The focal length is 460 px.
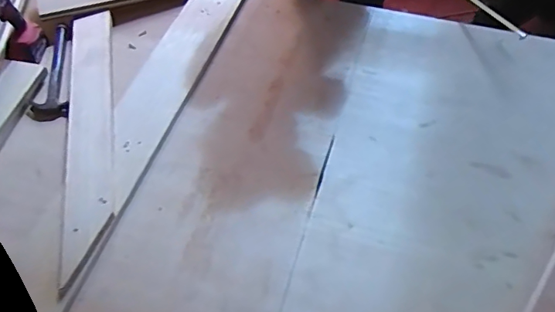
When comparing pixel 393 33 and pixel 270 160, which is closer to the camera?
pixel 270 160

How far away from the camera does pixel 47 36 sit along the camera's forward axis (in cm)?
122.6

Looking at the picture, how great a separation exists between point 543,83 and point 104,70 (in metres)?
1.11

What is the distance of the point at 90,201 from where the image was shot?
0.94m

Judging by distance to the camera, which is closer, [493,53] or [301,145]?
[301,145]

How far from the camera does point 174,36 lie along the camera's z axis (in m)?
1.23

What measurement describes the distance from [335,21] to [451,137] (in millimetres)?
466

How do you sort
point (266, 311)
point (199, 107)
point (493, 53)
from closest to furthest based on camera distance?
point (266, 311) → point (199, 107) → point (493, 53)

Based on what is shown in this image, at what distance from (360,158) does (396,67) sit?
12.43 inches

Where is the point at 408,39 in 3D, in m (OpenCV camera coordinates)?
(0.355, -0.317, 1.259)

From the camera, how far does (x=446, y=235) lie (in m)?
0.94

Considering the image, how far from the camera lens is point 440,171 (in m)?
1.02

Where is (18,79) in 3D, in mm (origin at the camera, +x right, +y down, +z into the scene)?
(-623, -185, 1120)

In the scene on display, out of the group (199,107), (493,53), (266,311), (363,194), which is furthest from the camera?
(493,53)

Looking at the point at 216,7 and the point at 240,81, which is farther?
the point at 216,7

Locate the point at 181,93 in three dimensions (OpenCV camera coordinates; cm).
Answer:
(-23.2, -15.2, 112.1)

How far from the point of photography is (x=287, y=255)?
908 millimetres

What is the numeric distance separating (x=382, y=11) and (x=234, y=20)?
416mm

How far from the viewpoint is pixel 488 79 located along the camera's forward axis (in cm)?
118.9

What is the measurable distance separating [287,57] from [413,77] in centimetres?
33.0

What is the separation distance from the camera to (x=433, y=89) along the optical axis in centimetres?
116.6

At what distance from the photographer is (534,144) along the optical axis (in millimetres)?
1073

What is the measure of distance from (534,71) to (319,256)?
77.6cm
